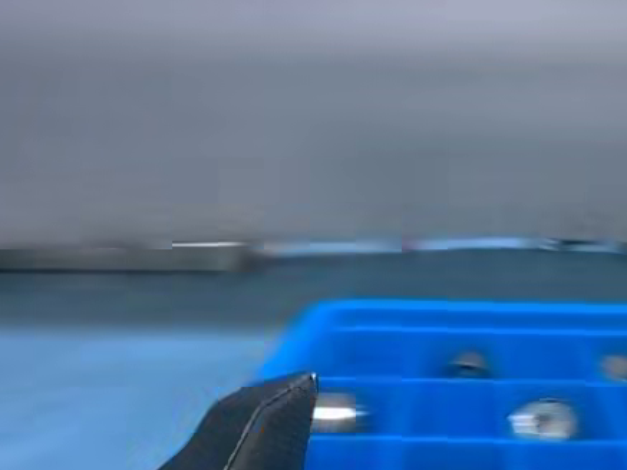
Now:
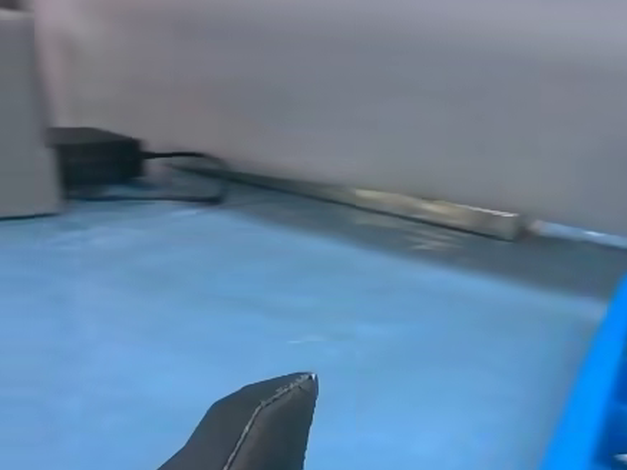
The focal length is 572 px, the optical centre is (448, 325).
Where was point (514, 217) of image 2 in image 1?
[234, 245]
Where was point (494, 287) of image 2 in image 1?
[193, 345]
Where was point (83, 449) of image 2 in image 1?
out of view
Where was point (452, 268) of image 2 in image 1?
[146, 330]
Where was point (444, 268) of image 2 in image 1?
[134, 333]
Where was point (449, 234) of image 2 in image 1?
[158, 282]
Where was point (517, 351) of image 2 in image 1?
hidden
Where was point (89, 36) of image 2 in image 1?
out of view
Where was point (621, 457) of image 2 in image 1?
out of view
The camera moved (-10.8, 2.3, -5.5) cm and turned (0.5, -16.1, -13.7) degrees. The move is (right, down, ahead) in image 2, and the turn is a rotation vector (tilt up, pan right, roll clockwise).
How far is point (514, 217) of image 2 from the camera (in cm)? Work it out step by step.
Match in image 1: (234, 245)
Lens distortion: small
With the camera's turn undone = (234, 245) rotated by (-0.5, 16.1, 13.7) degrees = (425, 227)
Shift in x = 425 - 514 = -89 px
Pixels from centre = 425 - 448 = -23 px
Depth = (focal length · move right - pixels from centre · move ahead) / shift = (572 · (-10.8) - (-23) · (-5.5)) / (-89) = (-6177.6 - 126.5) / (-89) = -6304.1 / (-89) = 70.8 cm
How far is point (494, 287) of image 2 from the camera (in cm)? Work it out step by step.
Match in image 1: (193, 345)
Lens distortion: small
With the camera's turn undone = (193, 345) rotated by (-0.5, 16.1, 13.7) degrees = (369, 310)
Shift in x = 369 - 494 = -125 px
Pixels from centre = 369 - 448 = -79 px
Depth = (focal length · move right - pixels from centre · move ahead) / shift = (572 · (-10.8) - (-79) · (-5.5)) / (-125) = (-6177.6 - 434.5) / (-125) = -6612.1 / (-125) = 52.9 cm
